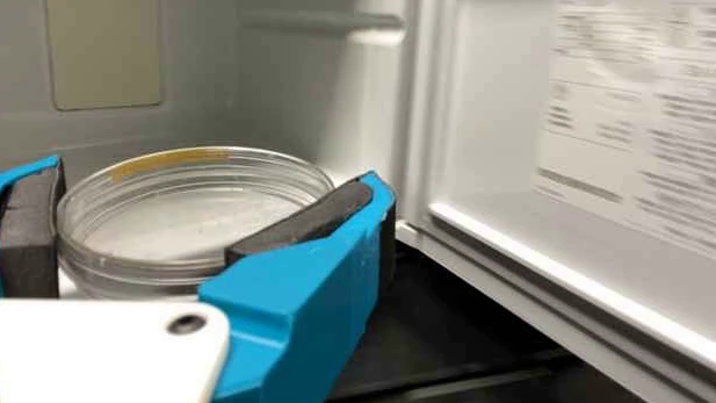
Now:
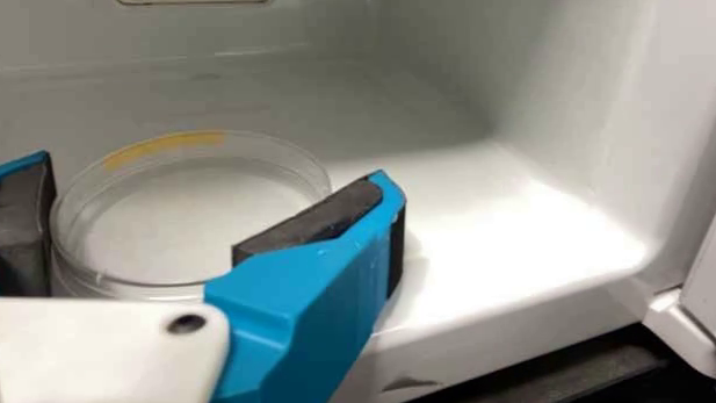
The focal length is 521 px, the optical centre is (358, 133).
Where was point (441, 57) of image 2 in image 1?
[283, 131]
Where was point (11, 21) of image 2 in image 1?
out of view
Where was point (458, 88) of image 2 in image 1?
[296, 148]
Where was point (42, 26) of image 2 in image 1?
out of view
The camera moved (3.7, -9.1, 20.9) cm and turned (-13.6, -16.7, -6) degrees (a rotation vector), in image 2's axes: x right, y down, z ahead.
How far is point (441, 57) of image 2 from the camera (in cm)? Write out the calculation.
In image 1: (283, 131)
Lens distortion: small
Without the rotation = (283, 131) rotated by (13.6, 16.7, 6) degrees = (444, 4)
Shift in y = 4 - 57 = -53 px
Pixels from centre = 4 - 133 = -129 px
Depth = (focal length × move down - pixels from centre × move ahead) / shift = (521 × (-9.1) - (-129) × 20.9) / (-53) = (-4741.1 - (-2696.1)) / (-53) = -2045 / (-53) = 38.6 cm
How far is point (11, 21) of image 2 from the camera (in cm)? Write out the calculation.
In image 1: out of view, so can't triangulate
Depth ≈ 37.1 cm
